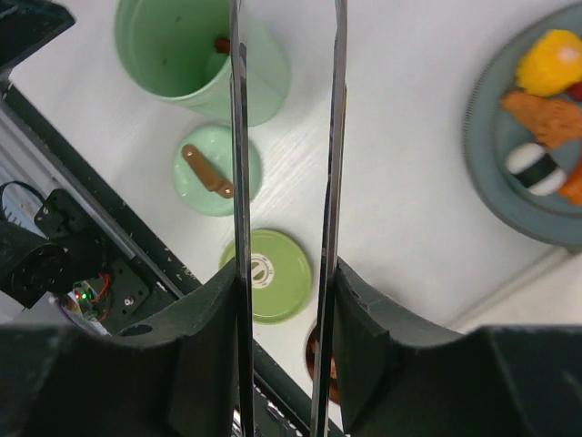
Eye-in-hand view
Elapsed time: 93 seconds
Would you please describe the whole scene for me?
A two-fingered black gripper reaches over a white tabletop that holds a pale green container, a small pale green dish with a brown item on it, and a brighter green round object. On the right, a grey-blue plate carries what look like toy foods in yellow, orange, and black and white. Dark metal framing and some robotic hardware with wires can be seen on the left.
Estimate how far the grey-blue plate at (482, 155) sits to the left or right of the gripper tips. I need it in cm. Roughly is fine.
19 centimeters to the right.
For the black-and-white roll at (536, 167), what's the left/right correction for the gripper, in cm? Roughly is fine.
22 centimeters to the right.
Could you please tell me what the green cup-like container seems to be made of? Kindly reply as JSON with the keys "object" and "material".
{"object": "green cup-like container", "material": "plastic"}
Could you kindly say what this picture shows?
It shows a black gripper above a white table with green dishes and a grey-blue plate of colourful, toy-like food items.
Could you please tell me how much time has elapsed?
93 seconds
